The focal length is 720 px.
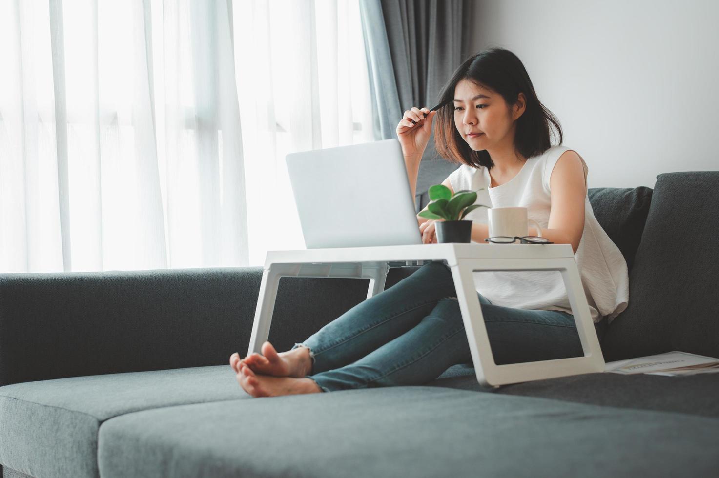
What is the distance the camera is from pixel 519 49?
276cm

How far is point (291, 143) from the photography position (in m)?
2.70

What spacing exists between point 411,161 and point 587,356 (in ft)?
2.29

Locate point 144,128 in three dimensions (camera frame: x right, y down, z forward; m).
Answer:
(-0.70, -0.36, 2.32)

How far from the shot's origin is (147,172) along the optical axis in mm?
2320

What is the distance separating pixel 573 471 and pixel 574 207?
3.05ft

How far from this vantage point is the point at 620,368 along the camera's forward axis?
1365mm

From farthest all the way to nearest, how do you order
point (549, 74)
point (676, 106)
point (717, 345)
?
1. point (549, 74)
2. point (676, 106)
3. point (717, 345)

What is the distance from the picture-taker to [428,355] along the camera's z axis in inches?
50.3

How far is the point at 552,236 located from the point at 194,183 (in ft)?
4.61

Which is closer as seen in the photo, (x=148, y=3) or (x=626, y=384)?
(x=626, y=384)

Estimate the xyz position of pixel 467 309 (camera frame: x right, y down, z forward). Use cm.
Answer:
(17, 11, 115)

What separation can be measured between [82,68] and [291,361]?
1.48m

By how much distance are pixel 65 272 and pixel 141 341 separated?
24 centimetres

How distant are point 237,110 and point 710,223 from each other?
158cm

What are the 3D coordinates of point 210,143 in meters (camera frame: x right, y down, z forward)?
(-0.52, -0.33, 2.48)

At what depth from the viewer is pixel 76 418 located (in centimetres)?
117

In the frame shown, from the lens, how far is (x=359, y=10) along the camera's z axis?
9.43 feet

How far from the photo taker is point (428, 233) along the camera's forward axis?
4.98 ft

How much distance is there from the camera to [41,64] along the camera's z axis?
2203mm

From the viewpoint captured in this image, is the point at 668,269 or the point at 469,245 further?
the point at 668,269

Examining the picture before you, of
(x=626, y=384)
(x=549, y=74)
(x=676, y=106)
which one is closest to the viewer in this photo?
(x=626, y=384)
